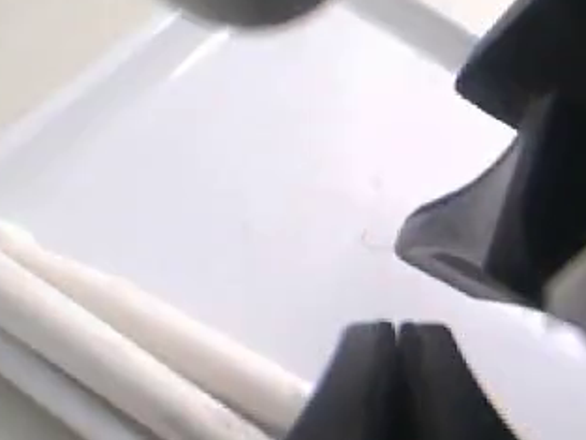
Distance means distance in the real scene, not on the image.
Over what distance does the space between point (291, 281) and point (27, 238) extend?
78 millimetres

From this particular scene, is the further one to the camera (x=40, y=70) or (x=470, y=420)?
(x=40, y=70)

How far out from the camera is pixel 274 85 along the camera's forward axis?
333 millimetres

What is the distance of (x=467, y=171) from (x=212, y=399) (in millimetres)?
126

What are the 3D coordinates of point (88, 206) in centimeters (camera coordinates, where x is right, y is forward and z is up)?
(-6.2, 29.1, 0.4)

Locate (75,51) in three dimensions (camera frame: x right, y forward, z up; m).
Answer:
(-0.075, 0.327, 0.059)

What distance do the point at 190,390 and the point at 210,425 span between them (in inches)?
0.47

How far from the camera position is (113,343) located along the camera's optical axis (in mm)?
268

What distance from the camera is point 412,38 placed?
1.204 feet

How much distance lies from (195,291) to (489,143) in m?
0.128

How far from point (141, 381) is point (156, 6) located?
0.150 meters

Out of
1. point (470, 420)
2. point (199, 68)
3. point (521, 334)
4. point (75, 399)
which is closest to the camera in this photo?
point (470, 420)

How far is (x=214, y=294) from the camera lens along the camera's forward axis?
0.928 feet

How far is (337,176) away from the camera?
31.6 cm

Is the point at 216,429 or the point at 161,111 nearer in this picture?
the point at 216,429

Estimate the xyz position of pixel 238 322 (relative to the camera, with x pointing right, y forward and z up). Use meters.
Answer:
(-0.016, 0.279, -0.030)

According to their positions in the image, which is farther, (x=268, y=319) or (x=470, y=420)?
(x=268, y=319)

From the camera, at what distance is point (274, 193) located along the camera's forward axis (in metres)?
0.307

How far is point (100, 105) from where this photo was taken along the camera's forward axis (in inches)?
12.28

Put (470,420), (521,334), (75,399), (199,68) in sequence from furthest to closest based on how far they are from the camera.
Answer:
(199,68), (521,334), (75,399), (470,420)

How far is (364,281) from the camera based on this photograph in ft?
0.970

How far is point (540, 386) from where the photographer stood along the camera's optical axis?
0.944 ft

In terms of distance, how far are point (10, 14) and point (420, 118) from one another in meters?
0.150
